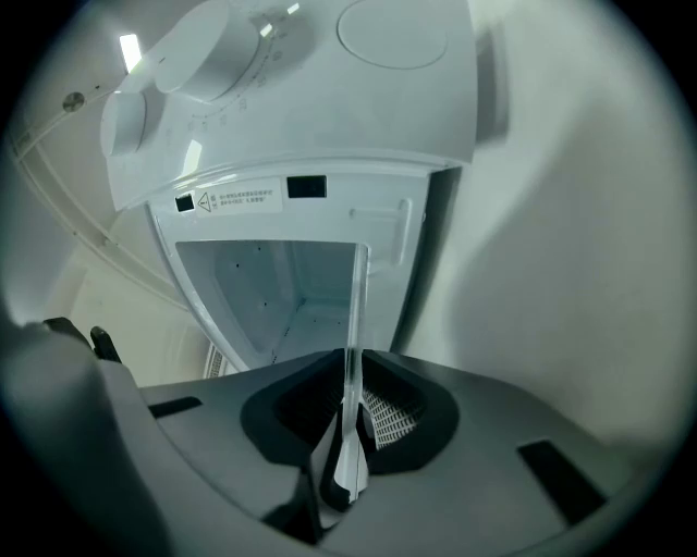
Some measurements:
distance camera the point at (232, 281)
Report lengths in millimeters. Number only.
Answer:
210
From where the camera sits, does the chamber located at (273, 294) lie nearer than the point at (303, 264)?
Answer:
yes
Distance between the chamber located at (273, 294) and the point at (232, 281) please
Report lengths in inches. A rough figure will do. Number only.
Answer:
6
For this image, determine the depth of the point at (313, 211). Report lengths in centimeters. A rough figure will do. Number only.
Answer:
8
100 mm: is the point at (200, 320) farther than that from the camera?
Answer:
yes
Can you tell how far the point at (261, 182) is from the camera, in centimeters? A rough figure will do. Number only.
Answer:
8
